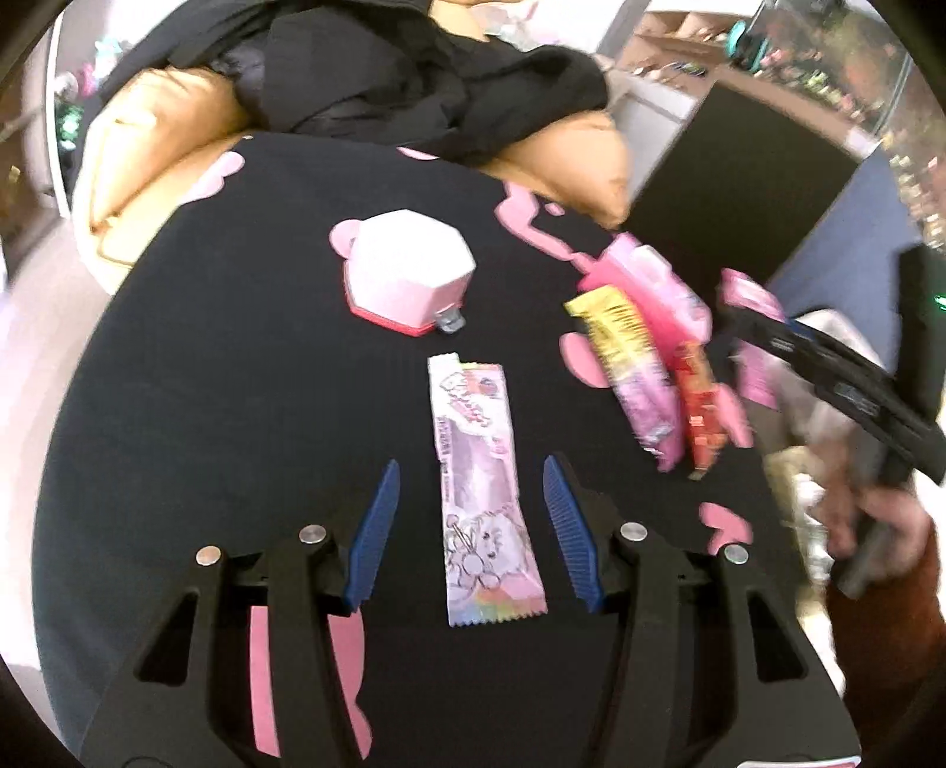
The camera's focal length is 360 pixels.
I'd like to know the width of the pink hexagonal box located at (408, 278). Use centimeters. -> 6.9 centimeters
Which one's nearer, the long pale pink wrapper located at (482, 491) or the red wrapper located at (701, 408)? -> the long pale pink wrapper
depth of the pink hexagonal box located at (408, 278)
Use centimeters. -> 16.3 centimeters
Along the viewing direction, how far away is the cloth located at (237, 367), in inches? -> 5.2 inches
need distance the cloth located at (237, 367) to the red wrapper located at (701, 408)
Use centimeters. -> 26.8 centimeters
